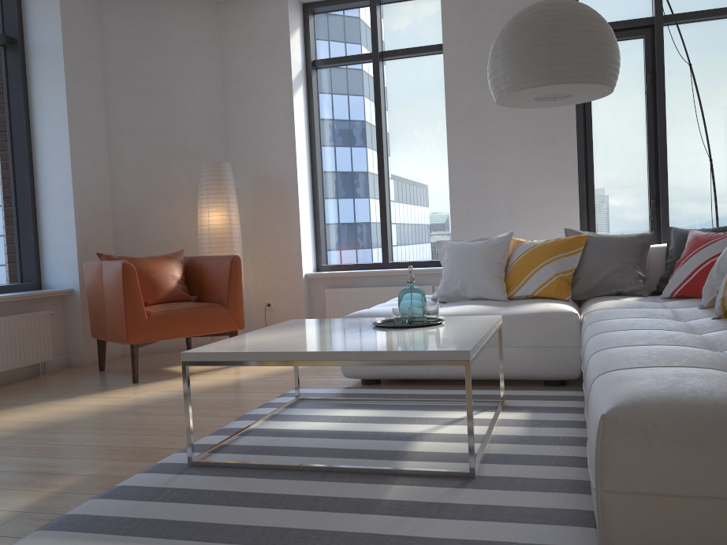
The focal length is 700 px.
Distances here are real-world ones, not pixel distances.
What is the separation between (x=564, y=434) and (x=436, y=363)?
2.60 ft

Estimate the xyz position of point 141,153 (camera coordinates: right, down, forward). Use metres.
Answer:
(-1.84, -0.98, 5.83)

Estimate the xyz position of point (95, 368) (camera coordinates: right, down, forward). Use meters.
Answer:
(-2.00, 0.72, 5.26)

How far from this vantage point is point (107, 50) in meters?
5.70

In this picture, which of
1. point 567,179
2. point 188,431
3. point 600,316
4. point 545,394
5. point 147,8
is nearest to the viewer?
point 188,431

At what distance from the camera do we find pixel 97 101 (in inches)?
221

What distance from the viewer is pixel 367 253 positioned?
20.8 ft

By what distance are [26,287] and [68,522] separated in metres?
3.58

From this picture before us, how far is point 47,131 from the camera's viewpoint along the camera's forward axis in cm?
533

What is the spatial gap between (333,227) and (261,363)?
155 inches

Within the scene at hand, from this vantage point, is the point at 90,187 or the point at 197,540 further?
the point at 90,187

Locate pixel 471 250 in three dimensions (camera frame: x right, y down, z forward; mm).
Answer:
(693, -144, 4488)

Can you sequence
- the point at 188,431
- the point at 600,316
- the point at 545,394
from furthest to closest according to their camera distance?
the point at 545,394, the point at 600,316, the point at 188,431

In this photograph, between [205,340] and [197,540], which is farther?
[205,340]

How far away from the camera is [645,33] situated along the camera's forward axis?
5.53 m

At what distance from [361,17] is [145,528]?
520 cm

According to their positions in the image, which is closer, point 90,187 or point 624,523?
point 624,523

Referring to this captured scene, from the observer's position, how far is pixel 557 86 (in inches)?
119

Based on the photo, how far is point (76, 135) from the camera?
17.6ft

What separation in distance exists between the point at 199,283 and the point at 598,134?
341cm

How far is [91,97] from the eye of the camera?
554 cm

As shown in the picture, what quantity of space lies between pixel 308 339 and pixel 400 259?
11.5 ft

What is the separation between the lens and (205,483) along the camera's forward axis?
2429mm
